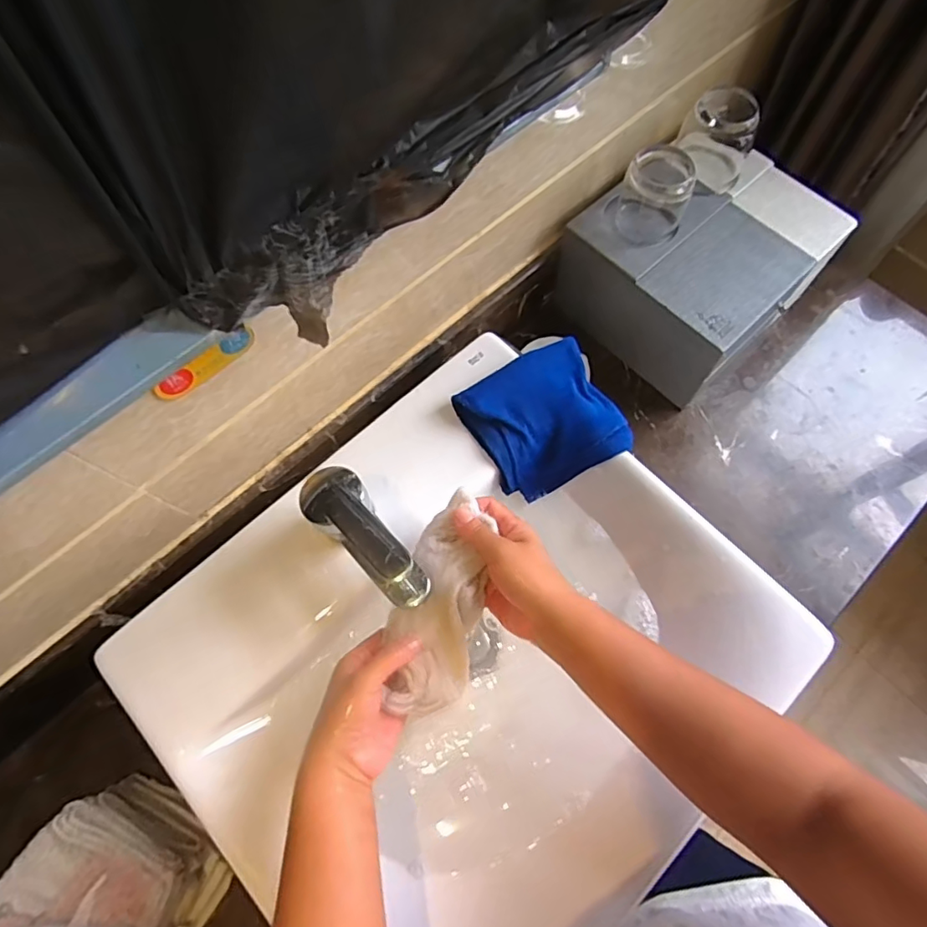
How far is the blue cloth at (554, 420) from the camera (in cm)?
53.4
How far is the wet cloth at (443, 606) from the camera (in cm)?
43.0
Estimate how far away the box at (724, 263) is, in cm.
67.0
